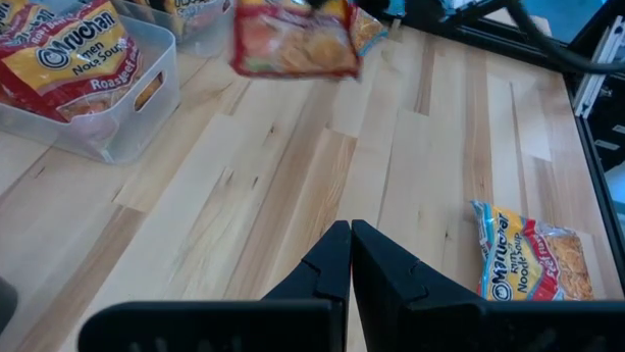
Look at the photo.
### please estimate depth for the surface at (539, 271)
Measure in m. Answer in a sentence.
Its depth is about 0.308 metres.

### please estimate depth for the surface at (146, 270)
Measure in m. Answer in a sentence.
Its depth is about 0.292 metres.

### please estimate depth for the surface at (190, 79)
Measure in m. Answer in a sentence.
Its depth is about 0.437 metres.

### please estimate depth for the surface at (386, 111)
Measure in m. Answer in a sentence.
Its depth is about 0.456 metres.

### please estimate depth for the surface at (94, 262)
Measure in m. Answer in a sentence.
Its depth is about 0.290 metres.

### please estimate depth for the surface at (194, 235)
Measure in m. Answer in a sentence.
Its depth is about 0.317 metres.

### How far away does the surface at (211, 272) sit from the point where this was shot in m? Answer in a sentence.
The depth is 0.299 metres.

### How far is the surface at (190, 79) from the surface at (386, 111) in m? Answer in a sentence.
That's roughly 0.268 metres.

